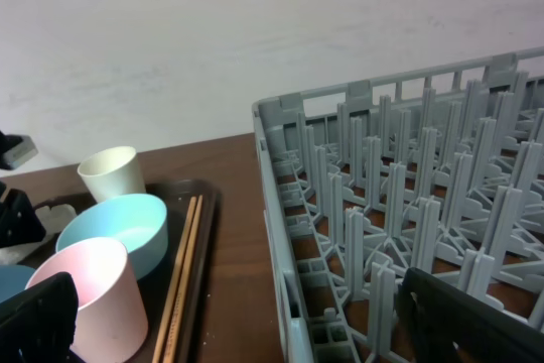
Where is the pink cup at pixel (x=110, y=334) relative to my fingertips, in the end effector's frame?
3.4in to the left / 4.8in down / 3.6in forward

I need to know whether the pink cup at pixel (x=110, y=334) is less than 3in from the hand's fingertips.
no

